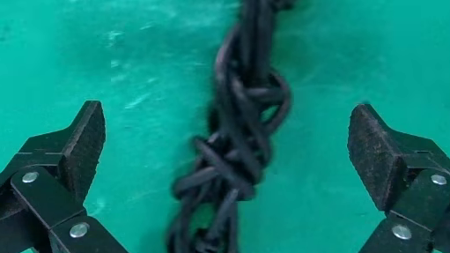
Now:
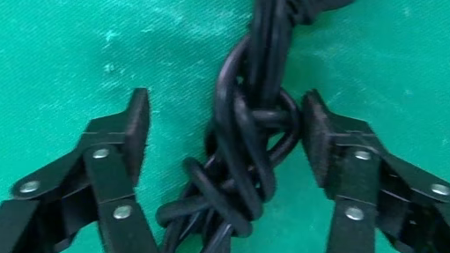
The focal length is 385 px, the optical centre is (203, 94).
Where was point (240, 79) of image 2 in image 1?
[235, 63]
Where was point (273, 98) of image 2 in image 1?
[264, 77]
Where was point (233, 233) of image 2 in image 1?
[240, 197]
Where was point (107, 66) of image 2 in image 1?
[113, 62]
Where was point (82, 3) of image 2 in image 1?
[84, 8]
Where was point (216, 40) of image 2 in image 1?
[208, 30]
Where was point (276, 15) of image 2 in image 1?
[261, 4]
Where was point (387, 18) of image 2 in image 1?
out of view
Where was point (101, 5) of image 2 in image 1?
[102, 9]
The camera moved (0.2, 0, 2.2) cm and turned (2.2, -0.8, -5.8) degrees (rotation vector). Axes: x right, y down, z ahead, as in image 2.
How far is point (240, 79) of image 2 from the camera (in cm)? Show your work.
Same point in image 1: (235, 63)
Lens distortion: small
Corrected for the turn = (235, 63) rotated by (-2.2, 0.8, 5.8) degrees = (243, 81)
Parallax in x = 243 - 240 = 3 px, too small to triangulate
Depth ~ 15.9 cm
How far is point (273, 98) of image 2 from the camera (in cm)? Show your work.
Same point in image 1: (264, 77)
Lens distortion: small
Corrected for the turn = (264, 77) rotated by (-2.2, 0.8, 5.8) degrees = (270, 98)
Parallax in x = 270 - 273 = -3 px, too small to triangulate
Depth ~ 15.8 cm
